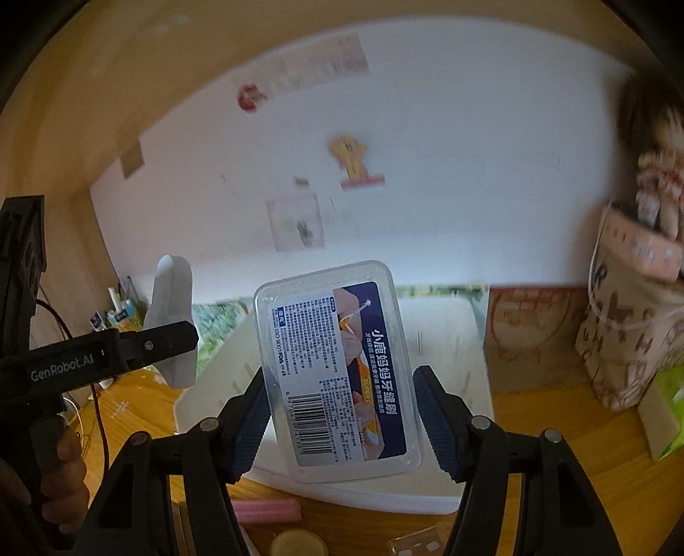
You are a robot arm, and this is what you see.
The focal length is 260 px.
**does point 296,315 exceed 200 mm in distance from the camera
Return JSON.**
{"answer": false}

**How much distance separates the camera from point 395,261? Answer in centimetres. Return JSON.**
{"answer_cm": 31.2}

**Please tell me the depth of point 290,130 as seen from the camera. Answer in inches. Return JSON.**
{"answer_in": 10.0}

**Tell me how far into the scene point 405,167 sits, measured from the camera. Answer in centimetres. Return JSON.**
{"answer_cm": 25.1}

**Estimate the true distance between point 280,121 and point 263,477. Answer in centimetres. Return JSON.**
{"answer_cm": 37.4}

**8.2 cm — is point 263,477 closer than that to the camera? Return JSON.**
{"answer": false}

